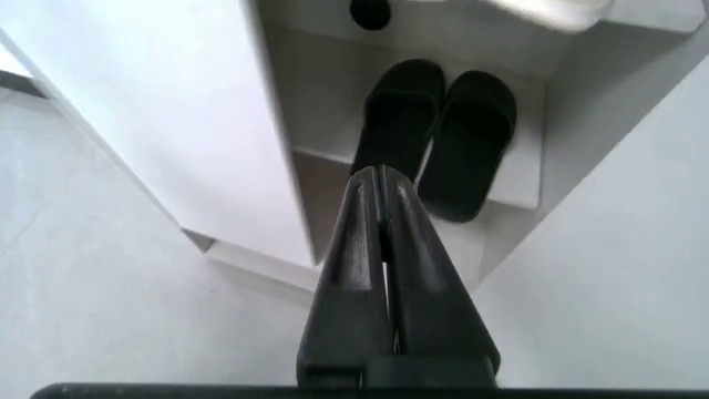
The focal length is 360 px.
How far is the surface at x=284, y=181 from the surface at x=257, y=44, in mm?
165 mm
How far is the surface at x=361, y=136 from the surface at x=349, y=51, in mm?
181 mm
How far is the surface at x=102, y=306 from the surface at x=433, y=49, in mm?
866 mm
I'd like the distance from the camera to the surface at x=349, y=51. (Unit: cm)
57.4 cm
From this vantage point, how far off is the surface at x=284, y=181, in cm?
39.0 cm
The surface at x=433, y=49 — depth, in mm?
537 mm
